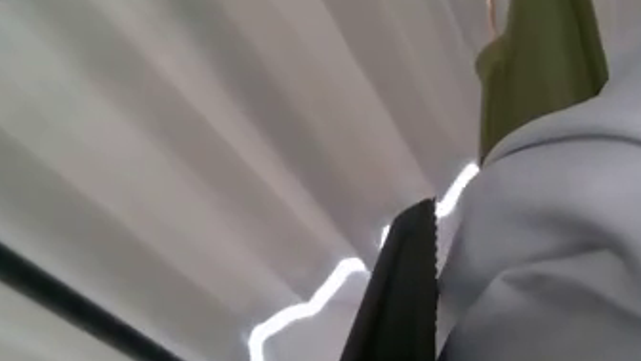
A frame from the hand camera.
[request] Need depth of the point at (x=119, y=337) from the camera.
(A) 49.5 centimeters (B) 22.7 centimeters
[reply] A
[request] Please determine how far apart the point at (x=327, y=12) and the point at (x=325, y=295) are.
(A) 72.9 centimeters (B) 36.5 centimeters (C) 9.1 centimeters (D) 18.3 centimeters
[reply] A
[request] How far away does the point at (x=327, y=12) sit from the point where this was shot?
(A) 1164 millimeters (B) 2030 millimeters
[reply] A
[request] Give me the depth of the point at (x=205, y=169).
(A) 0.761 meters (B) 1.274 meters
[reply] B
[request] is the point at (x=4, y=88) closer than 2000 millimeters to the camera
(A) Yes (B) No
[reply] A
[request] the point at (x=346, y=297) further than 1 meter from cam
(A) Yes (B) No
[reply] A
